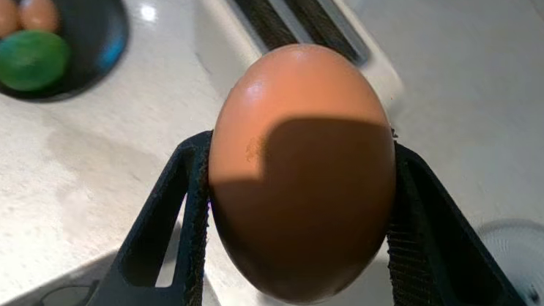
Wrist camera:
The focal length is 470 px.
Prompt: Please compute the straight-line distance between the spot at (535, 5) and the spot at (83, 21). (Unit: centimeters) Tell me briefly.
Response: Close to 60.7 centimeters.

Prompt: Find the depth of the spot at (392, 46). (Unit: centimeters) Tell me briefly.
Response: I'd estimate 64.3 centimeters.

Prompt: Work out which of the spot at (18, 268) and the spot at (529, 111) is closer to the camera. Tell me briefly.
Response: The spot at (18, 268) is nearer the lens.

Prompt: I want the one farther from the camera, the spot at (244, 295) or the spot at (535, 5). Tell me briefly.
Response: The spot at (535, 5) is the more distant one.

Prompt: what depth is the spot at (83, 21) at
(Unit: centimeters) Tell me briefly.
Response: Approximately 61.2 centimeters.

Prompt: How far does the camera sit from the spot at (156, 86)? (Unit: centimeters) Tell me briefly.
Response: Somewhere near 59.2 centimeters.

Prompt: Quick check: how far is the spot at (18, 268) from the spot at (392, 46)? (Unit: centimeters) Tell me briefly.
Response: Around 53.4 centimeters.

